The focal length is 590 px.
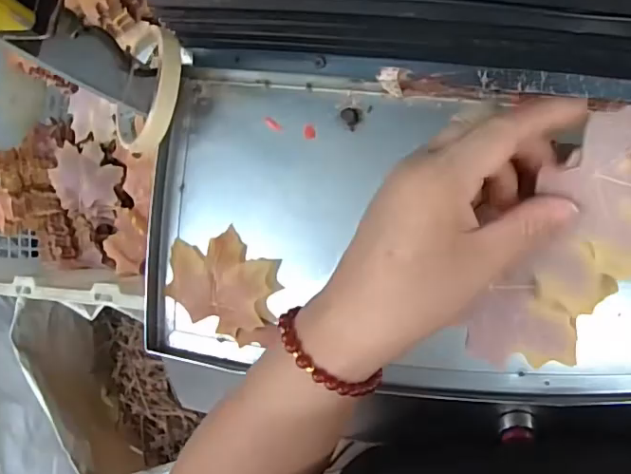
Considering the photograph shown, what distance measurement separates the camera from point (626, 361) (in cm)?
34.6

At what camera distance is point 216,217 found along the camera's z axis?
413 millimetres

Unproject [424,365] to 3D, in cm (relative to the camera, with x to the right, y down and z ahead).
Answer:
(6.7, 8.4, 37.4)

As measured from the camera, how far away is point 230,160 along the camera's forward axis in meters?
0.409

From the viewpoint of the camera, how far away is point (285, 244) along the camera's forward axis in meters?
0.398

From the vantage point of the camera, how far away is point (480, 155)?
0.221 meters

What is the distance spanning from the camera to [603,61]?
295mm

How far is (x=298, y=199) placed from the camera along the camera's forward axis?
394mm

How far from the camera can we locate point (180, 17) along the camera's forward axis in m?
0.330

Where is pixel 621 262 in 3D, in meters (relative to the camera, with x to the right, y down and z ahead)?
(0.150, 0.016, 0.262)

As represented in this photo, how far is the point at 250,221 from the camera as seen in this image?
15.94 inches
